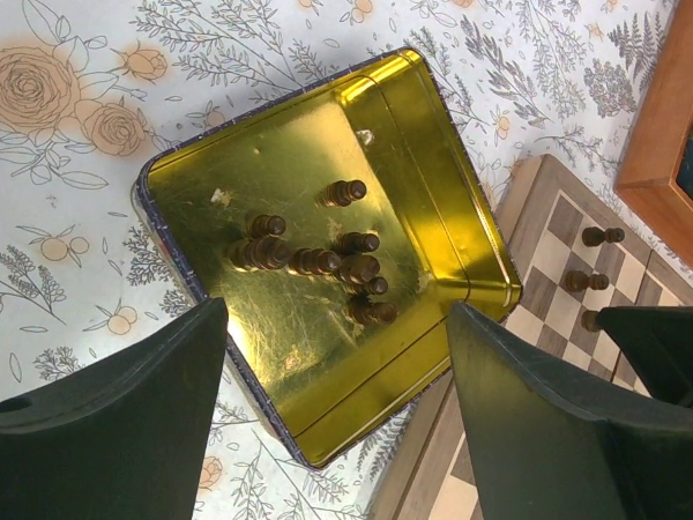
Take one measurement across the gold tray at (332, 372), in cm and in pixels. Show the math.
True size ≈ 17.7 cm
Opposite edges: (265, 109), (429, 383)
Apparent size = √((429 − 265)² + (383 − 109)²) = 319 px
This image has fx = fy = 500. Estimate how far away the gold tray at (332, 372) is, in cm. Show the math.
Depth = focal length × true size / apparent size = 500 × 17.7 / 319 = 27.7 cm
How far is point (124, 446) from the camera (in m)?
0.080
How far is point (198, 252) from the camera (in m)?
0.263
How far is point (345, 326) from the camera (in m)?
0.303
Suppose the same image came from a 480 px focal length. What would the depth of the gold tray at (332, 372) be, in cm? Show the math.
Depth = focal length × true size / apparent size = 480 × 17.7 / 319 = 26.6 cm
